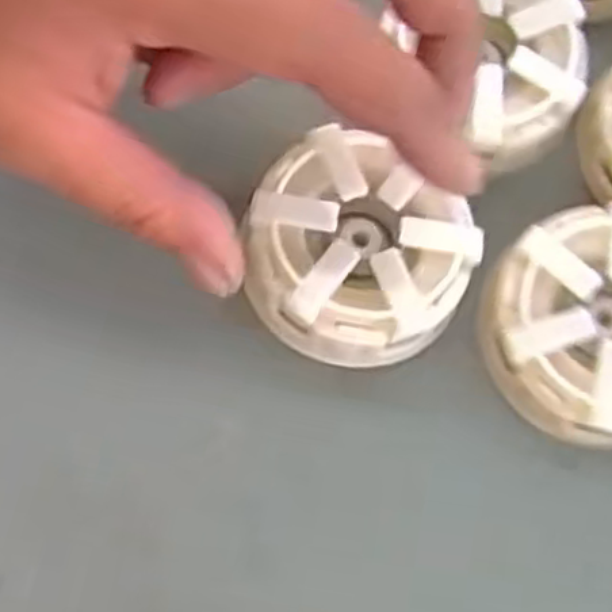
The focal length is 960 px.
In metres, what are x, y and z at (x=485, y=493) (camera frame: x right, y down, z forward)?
(0.050, 0.052, 0.272)

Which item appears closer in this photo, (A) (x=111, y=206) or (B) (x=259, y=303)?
(A) (x=111, y=206)

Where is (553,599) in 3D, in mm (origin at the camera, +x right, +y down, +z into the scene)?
(69, 81, 273)

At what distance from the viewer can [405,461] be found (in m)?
0.271

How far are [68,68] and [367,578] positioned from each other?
15.6 centimetres

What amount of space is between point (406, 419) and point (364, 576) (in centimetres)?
4.4

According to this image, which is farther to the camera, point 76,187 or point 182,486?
point 182,486

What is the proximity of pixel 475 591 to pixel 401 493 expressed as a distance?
0.034 metres

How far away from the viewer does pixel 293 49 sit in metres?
0.190

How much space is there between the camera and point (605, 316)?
0.260 m

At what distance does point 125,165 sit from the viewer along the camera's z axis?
221mm

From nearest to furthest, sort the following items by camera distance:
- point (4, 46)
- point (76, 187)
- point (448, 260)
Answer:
point (4, 46)
point (76, 187)
point (448, 260)

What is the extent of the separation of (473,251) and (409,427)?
0.053 m

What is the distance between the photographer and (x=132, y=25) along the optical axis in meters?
0.193

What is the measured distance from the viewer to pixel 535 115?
26.2cm

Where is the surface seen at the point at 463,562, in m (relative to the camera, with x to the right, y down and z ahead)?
(0.044, 0.071, 0.273)

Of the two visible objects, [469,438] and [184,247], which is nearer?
[184,247]

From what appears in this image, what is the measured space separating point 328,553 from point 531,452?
62mm

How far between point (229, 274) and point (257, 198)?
0.091 feet

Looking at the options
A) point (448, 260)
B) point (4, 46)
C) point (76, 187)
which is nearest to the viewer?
point (4, 46)

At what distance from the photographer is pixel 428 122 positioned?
0.667 ft

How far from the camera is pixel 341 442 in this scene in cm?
27.0

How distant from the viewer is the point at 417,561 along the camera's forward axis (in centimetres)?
27.3
